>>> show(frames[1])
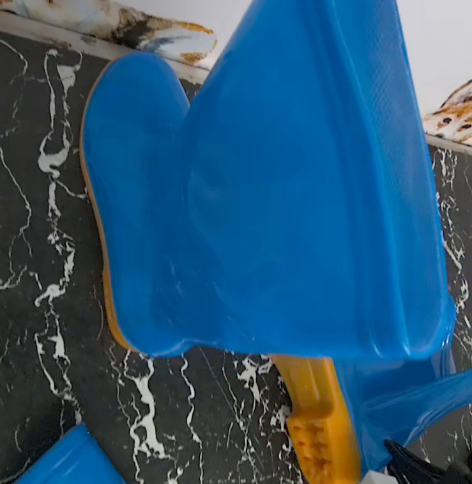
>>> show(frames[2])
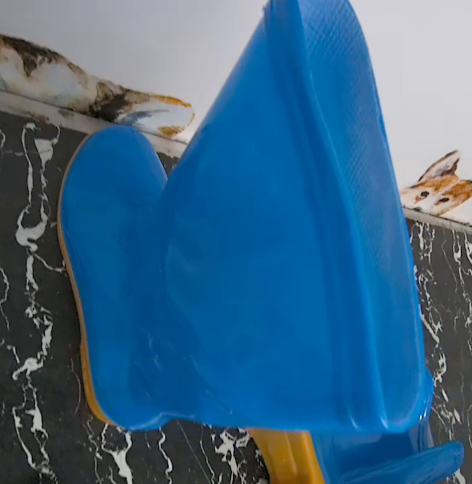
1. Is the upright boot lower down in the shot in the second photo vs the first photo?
yes
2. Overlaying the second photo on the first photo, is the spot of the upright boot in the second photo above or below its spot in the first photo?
below
